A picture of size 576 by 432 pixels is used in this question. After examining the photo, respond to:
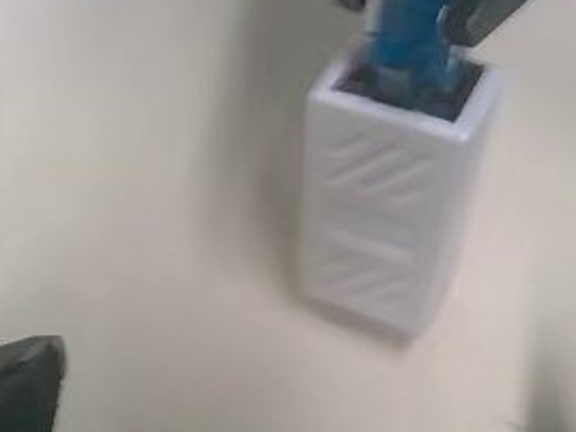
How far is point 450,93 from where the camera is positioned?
0.10 m

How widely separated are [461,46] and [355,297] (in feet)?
0.14

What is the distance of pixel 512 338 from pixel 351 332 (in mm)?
25

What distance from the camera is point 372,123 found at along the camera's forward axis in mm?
99

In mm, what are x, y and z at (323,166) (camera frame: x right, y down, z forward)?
(4, -6, 105)

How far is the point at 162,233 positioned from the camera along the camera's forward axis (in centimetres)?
13.3

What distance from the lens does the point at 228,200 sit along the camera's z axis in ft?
0.45

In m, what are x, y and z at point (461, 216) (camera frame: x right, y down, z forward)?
(0.022, 0.000, 0.111)

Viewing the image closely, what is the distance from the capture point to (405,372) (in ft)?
0.41

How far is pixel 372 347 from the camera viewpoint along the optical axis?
12.5 centimetres

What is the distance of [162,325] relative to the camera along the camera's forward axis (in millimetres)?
125

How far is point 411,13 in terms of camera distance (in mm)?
93

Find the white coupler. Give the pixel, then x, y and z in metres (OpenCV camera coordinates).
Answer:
[398, 192], at (0.013, -0.003, 0.104)
